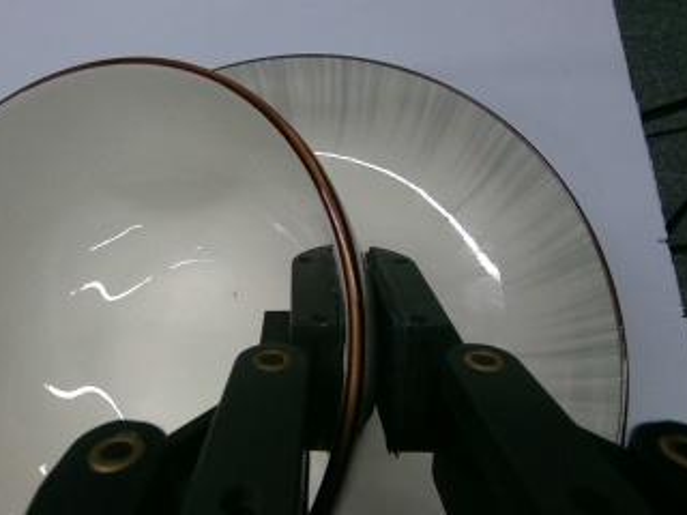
### Estimate the real-world distance between the round plate located at (499, 215) and the spot at pixel (344, 434). Round it. Write numbers in words.
Ten centimetres

### Is it more than 7 centimetres from the camera to the round plate located at (499, 215)? Reply YES or NO.
YES

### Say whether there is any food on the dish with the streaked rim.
No, none is visible.

### Work out how far the spot at pixel (200, 56) is from the camera's viewpoint. Round it. Write numbers in words.
Twenty centimetres

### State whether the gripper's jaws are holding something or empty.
Holding the rim of a dish

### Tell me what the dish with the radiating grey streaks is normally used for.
It is normally used for serving or eating food.

